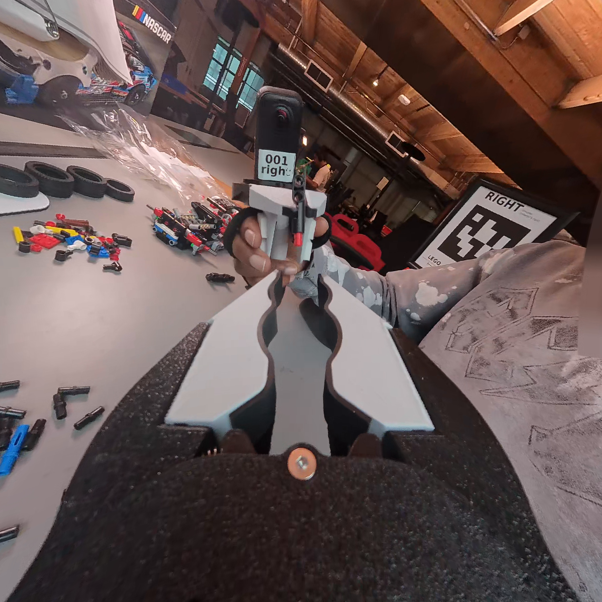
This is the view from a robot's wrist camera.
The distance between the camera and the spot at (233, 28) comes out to 370.8cm.
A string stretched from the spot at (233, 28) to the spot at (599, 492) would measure 557.0cm.
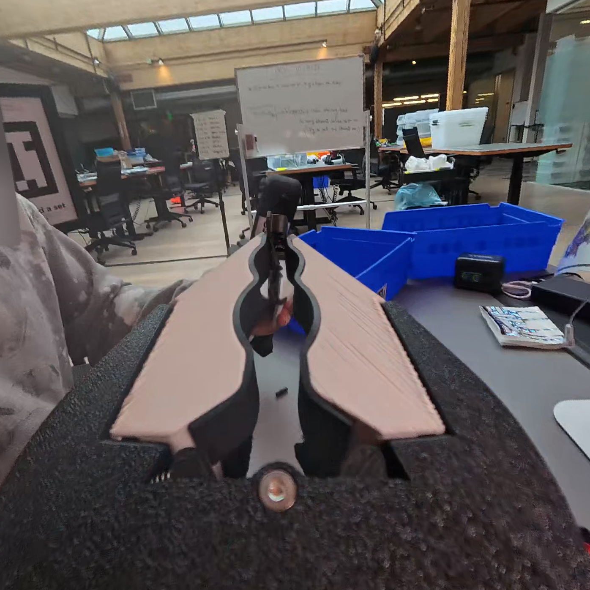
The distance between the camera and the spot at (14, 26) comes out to 418.8cm.
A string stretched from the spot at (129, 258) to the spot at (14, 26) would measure 389.0cm.
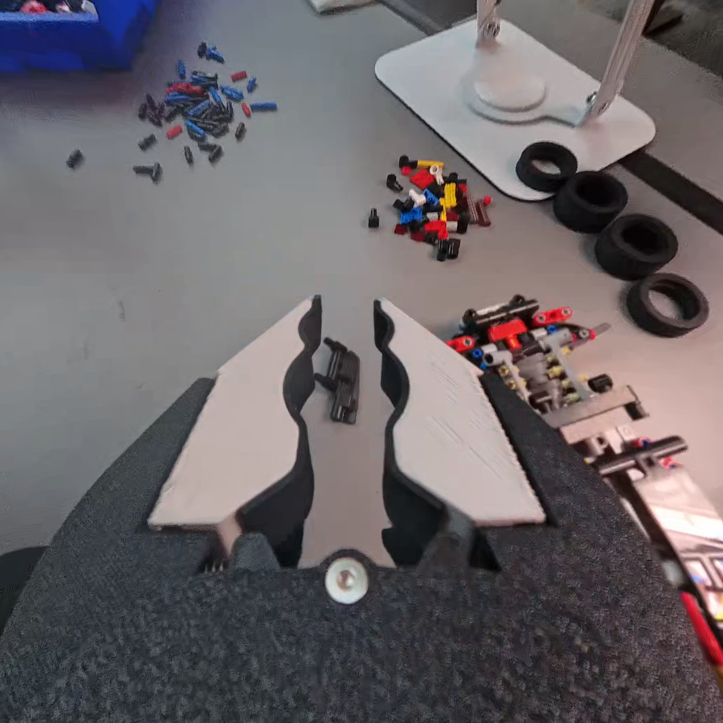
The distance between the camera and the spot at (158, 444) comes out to 7.6cm.
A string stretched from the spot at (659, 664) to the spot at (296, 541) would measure 17.6cm.
